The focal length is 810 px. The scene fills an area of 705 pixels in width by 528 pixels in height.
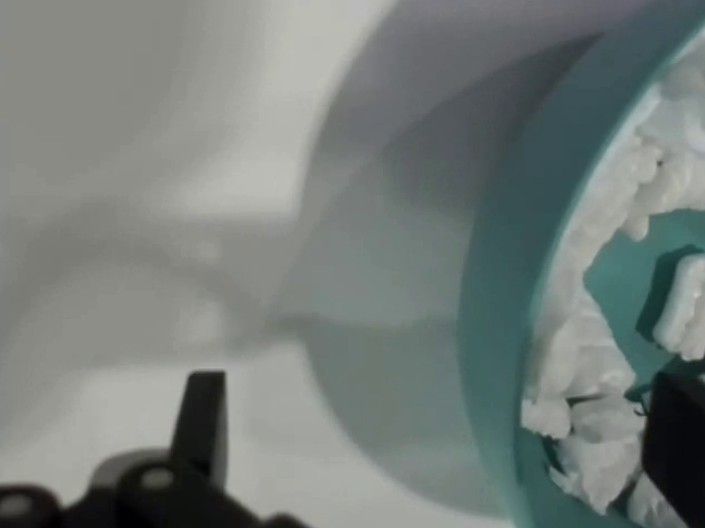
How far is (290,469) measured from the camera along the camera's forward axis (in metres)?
0.225

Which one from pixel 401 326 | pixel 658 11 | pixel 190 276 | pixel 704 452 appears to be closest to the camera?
pixel 704 452

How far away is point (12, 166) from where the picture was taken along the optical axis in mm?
179

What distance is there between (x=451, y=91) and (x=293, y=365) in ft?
0.267

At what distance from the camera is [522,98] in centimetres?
21.9

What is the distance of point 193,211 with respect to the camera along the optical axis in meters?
0.196

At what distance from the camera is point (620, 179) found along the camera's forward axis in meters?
0.212

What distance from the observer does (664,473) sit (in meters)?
0.159

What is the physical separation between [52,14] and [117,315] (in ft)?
0.231

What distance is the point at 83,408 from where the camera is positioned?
0.654ft

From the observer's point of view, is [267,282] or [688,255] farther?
[688,255]

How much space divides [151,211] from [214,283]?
0.96 inches

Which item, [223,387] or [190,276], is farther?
[190,276]

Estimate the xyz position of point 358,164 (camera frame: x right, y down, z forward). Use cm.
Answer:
(0.1, -2.5, 20.8)

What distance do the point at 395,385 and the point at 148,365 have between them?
2.75 inches

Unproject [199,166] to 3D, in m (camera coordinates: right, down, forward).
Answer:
(-0.037, -0.023, 0.194)

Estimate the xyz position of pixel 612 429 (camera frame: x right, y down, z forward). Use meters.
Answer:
(0.072, 0.047, 0.233)

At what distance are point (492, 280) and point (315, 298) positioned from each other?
0.174ft

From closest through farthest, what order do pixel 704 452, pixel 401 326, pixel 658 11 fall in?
pixel 704 452
pixel 658 11
pixel 401 326

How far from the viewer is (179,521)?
0.102 m

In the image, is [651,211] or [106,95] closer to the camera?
[106,95]

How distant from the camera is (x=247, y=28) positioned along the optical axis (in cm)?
18.9

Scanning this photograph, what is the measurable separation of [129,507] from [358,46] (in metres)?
0.130
